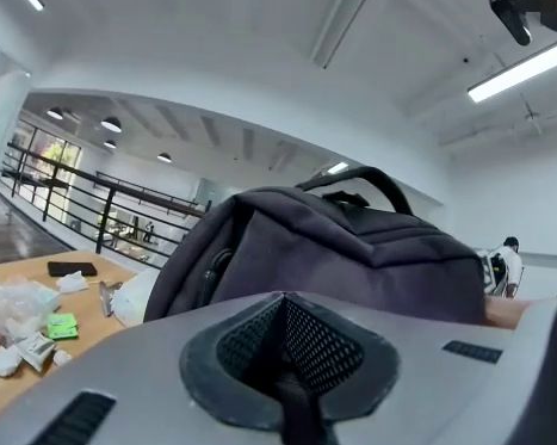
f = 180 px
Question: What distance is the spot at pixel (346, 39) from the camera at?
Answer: Roughly 149.8 cm.

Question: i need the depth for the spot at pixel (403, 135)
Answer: It's about 231.2 cm away.

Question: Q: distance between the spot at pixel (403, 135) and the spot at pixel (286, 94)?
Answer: About 194.5 cm, straight-line.

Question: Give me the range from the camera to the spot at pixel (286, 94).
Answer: Estimated at 203.2 cm.

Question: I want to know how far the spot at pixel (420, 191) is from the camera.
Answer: Maybe 238.1 cm.

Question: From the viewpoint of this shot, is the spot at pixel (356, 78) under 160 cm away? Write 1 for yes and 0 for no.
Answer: 0

